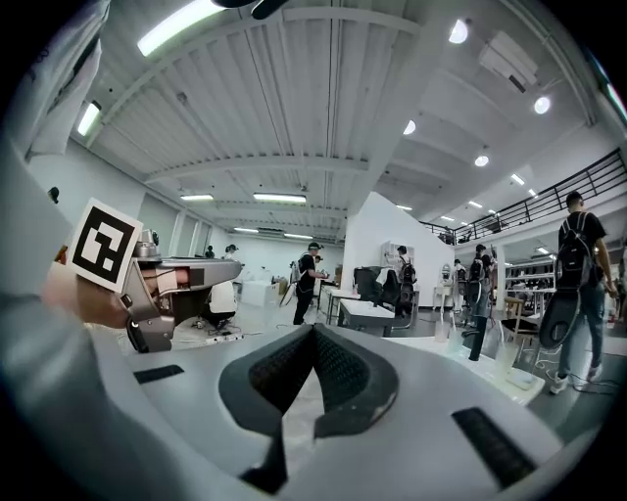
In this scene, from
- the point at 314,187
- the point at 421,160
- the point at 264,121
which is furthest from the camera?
the point at 421,160

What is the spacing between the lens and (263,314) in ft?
9.977

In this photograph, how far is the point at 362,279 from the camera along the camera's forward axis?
2.945 m

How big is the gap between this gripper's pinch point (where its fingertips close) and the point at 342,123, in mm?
2170

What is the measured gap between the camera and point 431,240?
4138 mm

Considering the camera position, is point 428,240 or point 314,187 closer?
point 314,187

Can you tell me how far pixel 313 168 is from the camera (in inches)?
84.61

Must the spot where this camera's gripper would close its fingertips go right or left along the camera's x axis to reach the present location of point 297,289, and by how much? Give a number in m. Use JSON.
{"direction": "left", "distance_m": 0.292}

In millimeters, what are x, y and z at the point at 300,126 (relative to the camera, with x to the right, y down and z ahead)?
(-194, -1635, 1574)

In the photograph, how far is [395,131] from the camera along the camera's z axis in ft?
4.030

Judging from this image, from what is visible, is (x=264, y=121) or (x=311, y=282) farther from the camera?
(x=311, y=282)

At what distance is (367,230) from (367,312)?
321.2 cm

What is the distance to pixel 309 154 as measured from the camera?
207.1 centimetres

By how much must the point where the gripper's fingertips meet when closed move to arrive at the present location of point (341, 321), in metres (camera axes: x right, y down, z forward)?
(0.349, 0.854, 1.709)

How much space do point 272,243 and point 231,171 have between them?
2.880 meters

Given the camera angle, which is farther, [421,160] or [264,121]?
[421,160]

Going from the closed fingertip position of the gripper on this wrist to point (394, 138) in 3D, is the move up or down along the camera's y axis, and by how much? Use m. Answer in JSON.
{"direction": "up", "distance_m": 1.349}

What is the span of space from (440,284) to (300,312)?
4.582m

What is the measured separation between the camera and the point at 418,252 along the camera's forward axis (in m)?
4.039

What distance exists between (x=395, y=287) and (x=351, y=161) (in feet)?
7.024

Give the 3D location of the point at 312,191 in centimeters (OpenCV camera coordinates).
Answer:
(-7.2, -137.4, 317.6)

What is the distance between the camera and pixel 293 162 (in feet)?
6.920

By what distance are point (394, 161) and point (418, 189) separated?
2.404m

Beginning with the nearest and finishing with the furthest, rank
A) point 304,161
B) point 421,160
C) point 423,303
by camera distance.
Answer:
point 304,161, point 423,303, point 421,160

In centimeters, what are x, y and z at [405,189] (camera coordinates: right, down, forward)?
(479.9, -337.2, 683.9)

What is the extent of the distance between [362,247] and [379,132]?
9.734 feet

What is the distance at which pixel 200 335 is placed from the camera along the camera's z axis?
1520 mm
